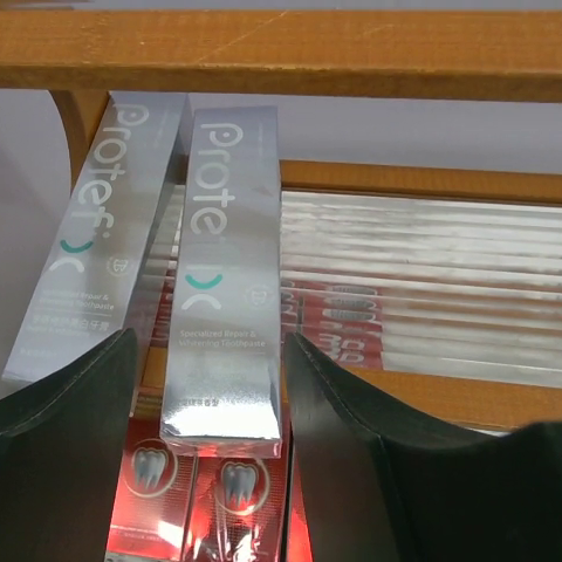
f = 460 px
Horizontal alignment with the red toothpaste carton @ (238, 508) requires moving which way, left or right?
right

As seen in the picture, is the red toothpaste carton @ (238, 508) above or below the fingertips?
below

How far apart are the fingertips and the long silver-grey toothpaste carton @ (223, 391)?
~0.026 m

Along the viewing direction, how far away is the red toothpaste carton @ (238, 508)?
~0.265 m

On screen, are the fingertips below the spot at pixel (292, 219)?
yes

